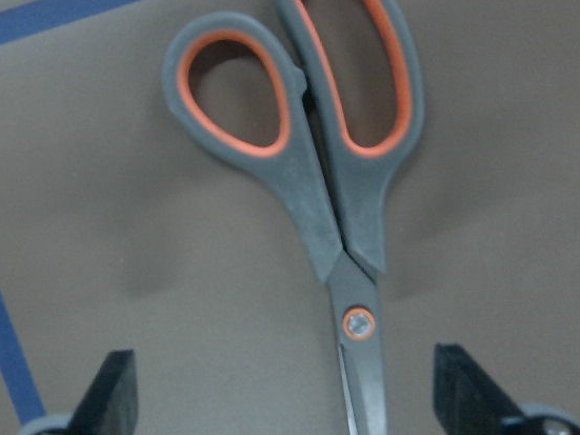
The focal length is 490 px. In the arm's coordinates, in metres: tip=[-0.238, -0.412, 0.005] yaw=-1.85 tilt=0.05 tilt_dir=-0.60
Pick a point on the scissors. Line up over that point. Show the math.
Scissors: pixel (327, 151)
Going straight down, the gripper lands at: (277, 338)
Offset right in the image: about 0.017 m
Offset up in the image: about 0.068 m
Image right, in the arm's axes = (cos(yaw), sin(yaw)) = (cos(-1.85), sin(-1.85)) = (-0.276, -0.961)
Image up, in the arm's axes = (-sin(yaw), cos(yaw)) = (0.961, -0.276)
Move = offset right * image right + offset up * image up = 0.017 * (-0.276, -0.961) + 0.068 * (0.961, -0.276) = (0.061, -0.035) m
Target = tip + move = (-0.238, -0.412) + (0.061, -0.035) = (-0.177, -0.447) m
Length of the move = sqrt(0.061^2 + (-0.035)^2) = 0.070 m
Lined up before moving (within 0.02 m)? 0.070 >= 0.02, so no
